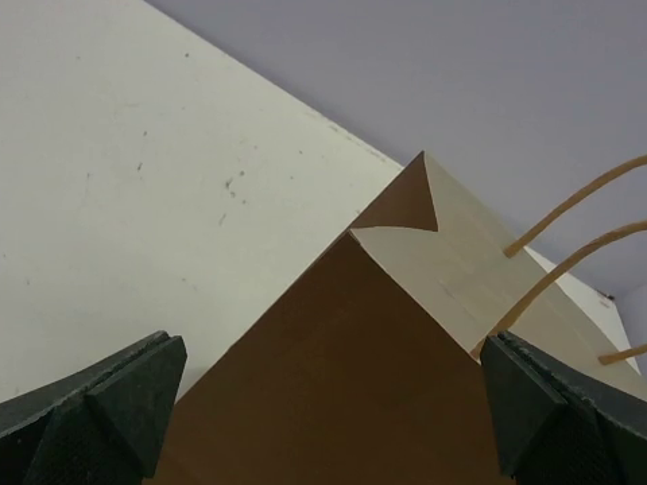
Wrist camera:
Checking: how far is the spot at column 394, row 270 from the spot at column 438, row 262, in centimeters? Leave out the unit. 3.1
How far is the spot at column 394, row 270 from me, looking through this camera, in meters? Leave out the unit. 0.185
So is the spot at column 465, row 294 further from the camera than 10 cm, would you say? yes
